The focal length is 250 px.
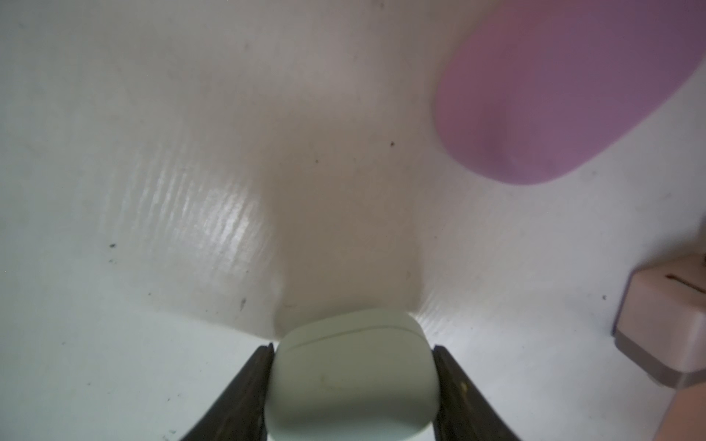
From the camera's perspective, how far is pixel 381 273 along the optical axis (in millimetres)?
97

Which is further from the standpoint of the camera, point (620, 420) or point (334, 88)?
point (620, 420)

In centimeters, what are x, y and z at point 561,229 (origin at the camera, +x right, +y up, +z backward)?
(8.3, -0.4, -9.8)

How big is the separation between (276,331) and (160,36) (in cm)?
9.7

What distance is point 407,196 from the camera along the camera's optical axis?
8.5 centimetres

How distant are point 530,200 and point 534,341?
7.7cm

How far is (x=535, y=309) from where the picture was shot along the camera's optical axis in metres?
0.12

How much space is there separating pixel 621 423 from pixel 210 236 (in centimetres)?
28.2

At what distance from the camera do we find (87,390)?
102 millimetres

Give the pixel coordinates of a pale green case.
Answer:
[352,382]

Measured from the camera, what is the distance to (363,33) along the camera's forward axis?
0.07 metres

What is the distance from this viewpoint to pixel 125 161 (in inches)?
2.75

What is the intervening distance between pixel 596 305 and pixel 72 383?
0.23 meters

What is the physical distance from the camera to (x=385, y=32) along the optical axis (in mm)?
65

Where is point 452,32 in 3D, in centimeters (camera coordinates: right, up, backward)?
(2.8, 4.8, -6.7)

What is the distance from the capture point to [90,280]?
0.272 feet

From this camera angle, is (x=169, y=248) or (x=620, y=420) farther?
(x=620, y=420)
